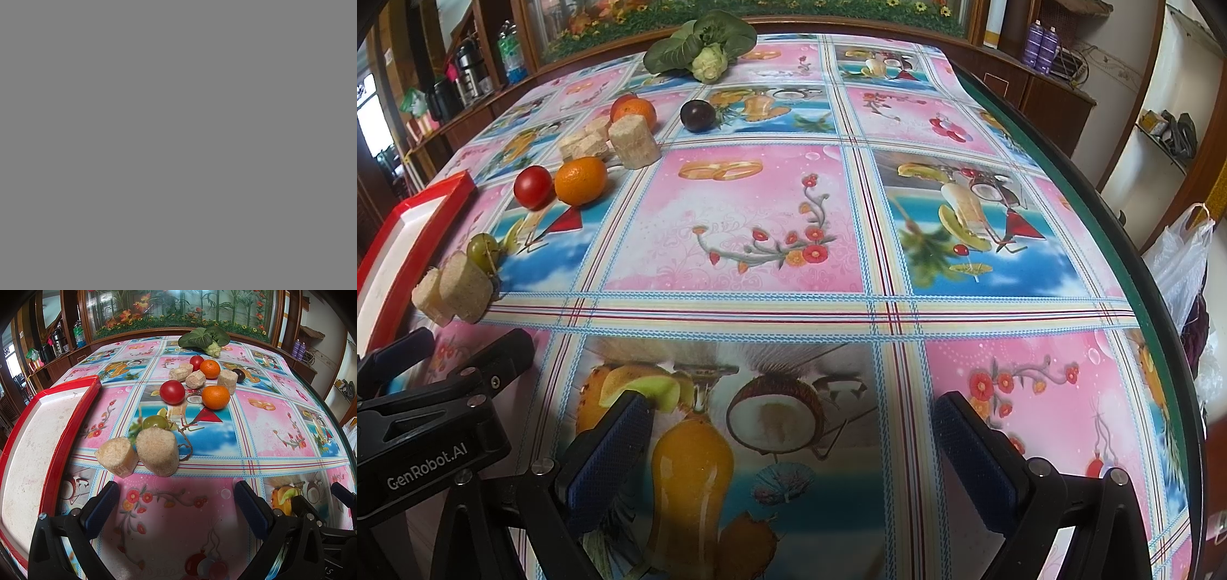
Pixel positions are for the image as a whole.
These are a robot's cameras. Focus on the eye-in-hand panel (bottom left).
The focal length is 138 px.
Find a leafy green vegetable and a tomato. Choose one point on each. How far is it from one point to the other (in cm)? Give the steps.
Leafy green vegetable: pixel (204, 339), depth ≈ 27.1 cm
Tomato: pixel (172, 391), depth ≈ 15.5 cm
Gap across the image ≈ 21.8 cm
Depth gap = 27.1 − 15.5 = 11.6 cm
Distance = √(gap across the image² + depth gap²) = √(21.8² + 11.6²) = 24.7 cm
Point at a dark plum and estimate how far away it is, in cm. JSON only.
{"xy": [240, 375], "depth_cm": 19.8}
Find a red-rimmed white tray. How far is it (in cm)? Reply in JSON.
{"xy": [73, 414], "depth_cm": 12.6}
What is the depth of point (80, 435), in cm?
14.6
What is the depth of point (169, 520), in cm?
9.5
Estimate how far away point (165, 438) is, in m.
0.105
